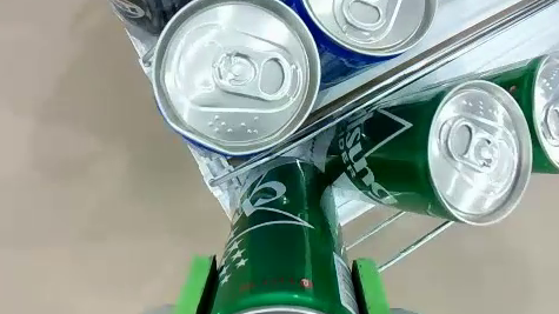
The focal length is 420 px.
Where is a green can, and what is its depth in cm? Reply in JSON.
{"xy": [279, 272], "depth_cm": 11.1}
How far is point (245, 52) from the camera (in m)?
0.125
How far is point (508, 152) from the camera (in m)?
0.137
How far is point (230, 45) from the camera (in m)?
0.125
